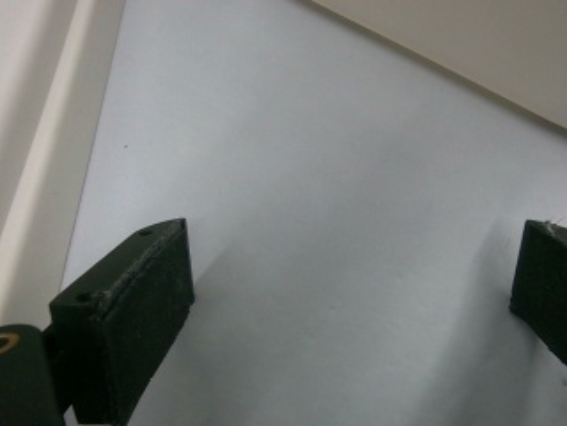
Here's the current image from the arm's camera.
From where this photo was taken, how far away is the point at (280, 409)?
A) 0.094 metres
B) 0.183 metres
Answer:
A) 0.094 metres
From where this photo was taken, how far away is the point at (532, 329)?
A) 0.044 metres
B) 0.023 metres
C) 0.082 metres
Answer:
C) 0.082 metres
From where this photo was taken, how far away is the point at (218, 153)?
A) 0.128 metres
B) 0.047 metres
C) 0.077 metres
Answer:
A) 0.128 metres
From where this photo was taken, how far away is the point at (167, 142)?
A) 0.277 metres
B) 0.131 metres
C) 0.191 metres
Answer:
B) 0.131 metres
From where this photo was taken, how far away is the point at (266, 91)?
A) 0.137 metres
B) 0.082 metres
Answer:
A) 0.137 metres
